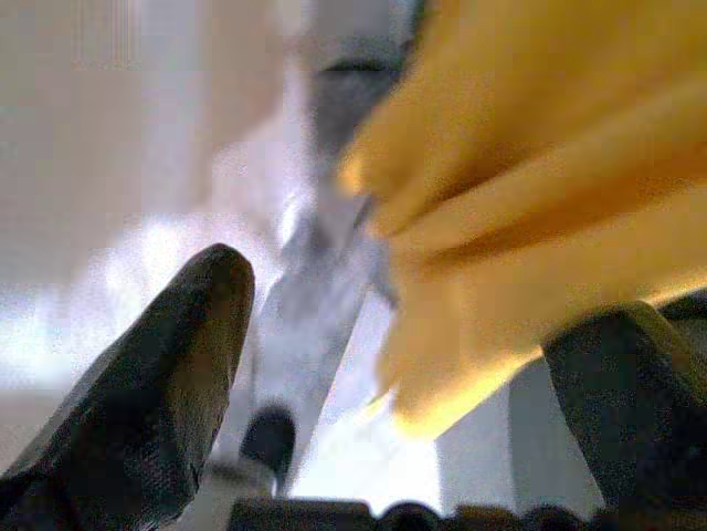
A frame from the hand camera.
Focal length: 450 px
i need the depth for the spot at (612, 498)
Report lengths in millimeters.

76 mm

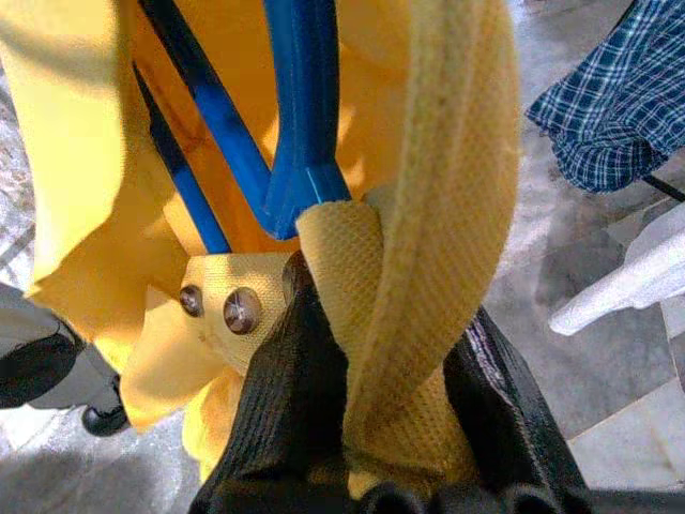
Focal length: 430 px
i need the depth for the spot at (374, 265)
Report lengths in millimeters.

65 mm

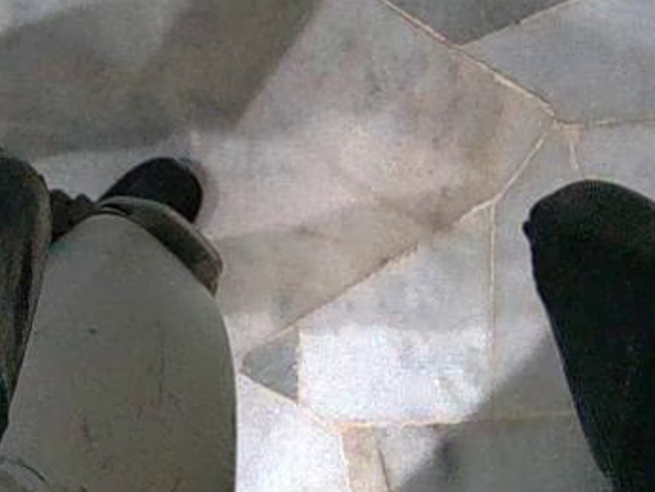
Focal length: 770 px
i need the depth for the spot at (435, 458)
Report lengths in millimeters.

676 mm

